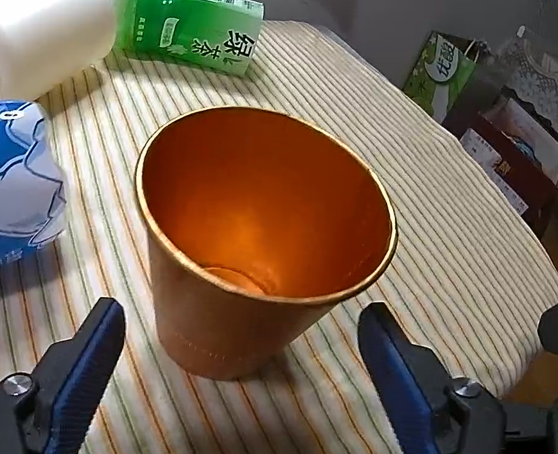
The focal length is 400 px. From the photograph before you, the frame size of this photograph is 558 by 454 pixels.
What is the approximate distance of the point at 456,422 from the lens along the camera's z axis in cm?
7.1

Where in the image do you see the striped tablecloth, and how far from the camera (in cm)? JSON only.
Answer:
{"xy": [211, 447], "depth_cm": 13.1}

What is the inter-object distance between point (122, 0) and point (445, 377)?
0.289 m

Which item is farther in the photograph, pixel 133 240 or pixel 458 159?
pixel 458 159

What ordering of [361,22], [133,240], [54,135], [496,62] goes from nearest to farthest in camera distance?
[133,240]
[54,135]
[361,22]
[496,62]

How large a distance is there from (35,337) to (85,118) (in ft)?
0.471

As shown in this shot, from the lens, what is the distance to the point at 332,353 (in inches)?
6.86

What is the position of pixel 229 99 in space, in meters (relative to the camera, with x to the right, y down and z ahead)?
(-0.035, -0.093, 0.278)

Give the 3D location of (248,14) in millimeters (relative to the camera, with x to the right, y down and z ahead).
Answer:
(-20, -156, 262)

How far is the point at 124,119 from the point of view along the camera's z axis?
22.9 centimetres

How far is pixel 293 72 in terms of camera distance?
336 mm

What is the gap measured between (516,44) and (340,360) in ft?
3.460

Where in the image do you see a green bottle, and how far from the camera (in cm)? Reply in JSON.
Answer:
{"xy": [192, 23], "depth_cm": 25.6}

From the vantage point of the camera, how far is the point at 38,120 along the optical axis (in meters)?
0.122

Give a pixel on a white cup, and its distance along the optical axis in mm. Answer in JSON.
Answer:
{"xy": [31, 36], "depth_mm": 166}

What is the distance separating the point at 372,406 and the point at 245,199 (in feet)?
0.354

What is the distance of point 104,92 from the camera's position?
0.239 meters

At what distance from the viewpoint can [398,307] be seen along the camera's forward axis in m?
0.204

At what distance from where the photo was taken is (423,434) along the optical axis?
71 mm

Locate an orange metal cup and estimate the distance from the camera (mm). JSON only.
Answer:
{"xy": [256, 242], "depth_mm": 157}

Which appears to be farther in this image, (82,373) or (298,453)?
(298,453)
